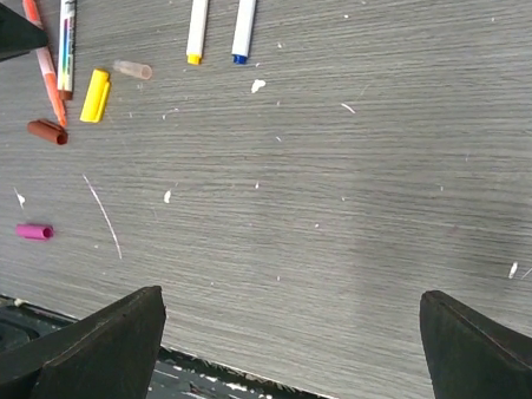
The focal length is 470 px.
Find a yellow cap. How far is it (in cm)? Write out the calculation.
Location: (92, 113)
Opposite edges: (89, 121), (103, 71)
Size in pixels = sqrt((103 - 89)^2 + (121 - 71)^2) = 52 px
Actual size: about 4.0 cm
Depth = focal length * actual size / size in pixels = 470 * 4.0 / 52 = 36.2 cm
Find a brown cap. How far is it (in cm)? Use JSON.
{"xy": [45, 129], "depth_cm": 39.0}
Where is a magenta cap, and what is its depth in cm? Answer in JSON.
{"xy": [28, 231], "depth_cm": 41.4}
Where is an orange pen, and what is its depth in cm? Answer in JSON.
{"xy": [28, 5], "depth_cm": 38.8}
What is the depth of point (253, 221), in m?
0.30
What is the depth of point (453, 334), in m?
0.12
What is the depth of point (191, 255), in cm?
33.3
